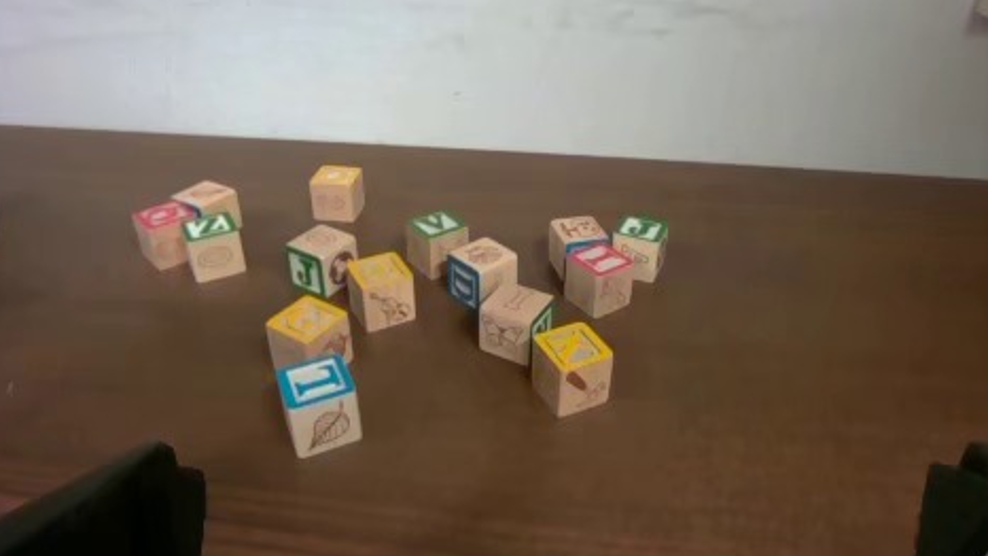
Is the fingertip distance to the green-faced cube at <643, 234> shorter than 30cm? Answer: No.
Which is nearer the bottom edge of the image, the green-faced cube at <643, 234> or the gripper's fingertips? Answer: The gripper's fingertips.
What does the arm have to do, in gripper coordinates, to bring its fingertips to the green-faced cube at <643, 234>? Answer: 7.2cm right / 11.1cm down / 32.8cm forward.
